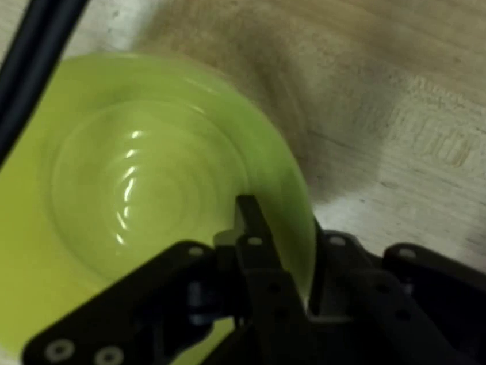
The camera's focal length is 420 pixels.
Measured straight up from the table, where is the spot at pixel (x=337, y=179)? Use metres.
It's 0.000 m up.
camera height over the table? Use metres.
The camera is at 0.162 m.
